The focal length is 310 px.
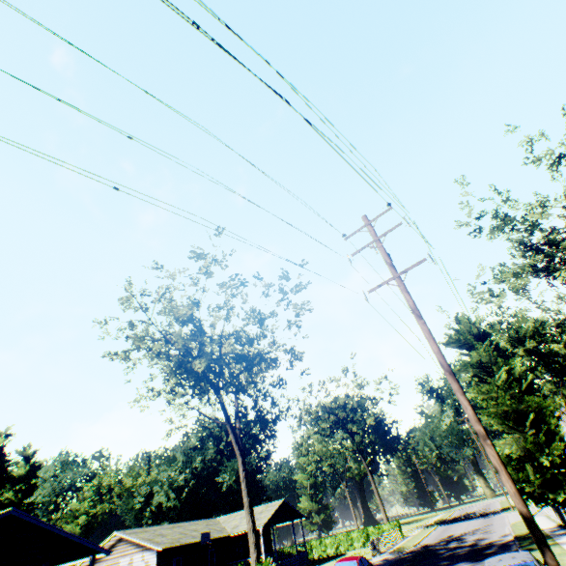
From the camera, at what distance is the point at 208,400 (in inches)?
884

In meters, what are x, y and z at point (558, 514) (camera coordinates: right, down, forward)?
(20.00, 16.79, 22.47)

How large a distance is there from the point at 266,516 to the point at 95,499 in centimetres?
6016

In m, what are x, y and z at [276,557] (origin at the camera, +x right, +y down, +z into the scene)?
(-0.65, 30.53, 34.82)

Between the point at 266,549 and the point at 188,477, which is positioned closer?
the point at 266,549

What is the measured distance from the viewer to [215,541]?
114ft

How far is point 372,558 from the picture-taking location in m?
29.5

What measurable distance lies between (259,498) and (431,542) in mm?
32989

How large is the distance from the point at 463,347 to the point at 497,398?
5099mm

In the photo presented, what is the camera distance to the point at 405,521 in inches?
3042

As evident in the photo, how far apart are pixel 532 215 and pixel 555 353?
96.9 feet

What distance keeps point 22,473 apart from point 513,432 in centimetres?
7090

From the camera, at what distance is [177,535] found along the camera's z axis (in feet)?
106

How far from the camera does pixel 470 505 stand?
236 ft

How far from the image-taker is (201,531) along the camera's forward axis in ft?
114

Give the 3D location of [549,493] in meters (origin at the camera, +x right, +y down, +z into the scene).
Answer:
(17.67, 13.97, 20.56)

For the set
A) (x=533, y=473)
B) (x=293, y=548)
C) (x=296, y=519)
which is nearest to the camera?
(x=533, y=473)

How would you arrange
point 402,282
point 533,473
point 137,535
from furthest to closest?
1. point 137,535
2. point 533,473
3. point 402,282

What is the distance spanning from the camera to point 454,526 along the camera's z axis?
3883cm

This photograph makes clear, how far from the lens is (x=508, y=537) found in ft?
77.0

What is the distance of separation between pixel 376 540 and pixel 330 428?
2081 centimetres

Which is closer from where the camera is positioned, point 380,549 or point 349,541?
point 380,549

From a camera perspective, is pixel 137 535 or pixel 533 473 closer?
pixel 533 473
